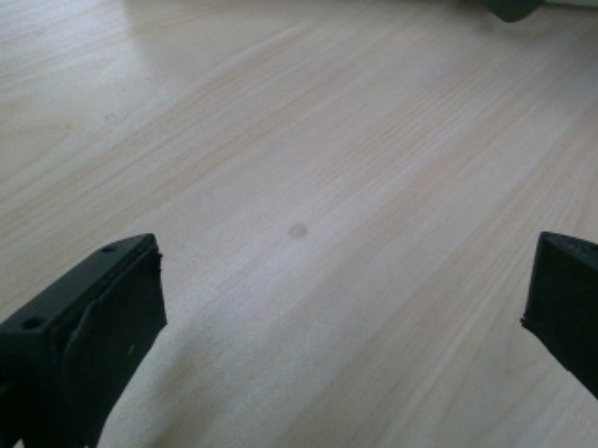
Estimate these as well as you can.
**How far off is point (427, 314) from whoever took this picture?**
13.0 centimeters.

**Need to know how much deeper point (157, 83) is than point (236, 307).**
3.6 centimeters.

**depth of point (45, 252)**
12.5 centimeters.

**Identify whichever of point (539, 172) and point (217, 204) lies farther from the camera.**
Point (539, 172).

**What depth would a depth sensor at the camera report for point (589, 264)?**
7.5 centimeters.

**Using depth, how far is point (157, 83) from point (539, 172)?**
15.7 centimeters.

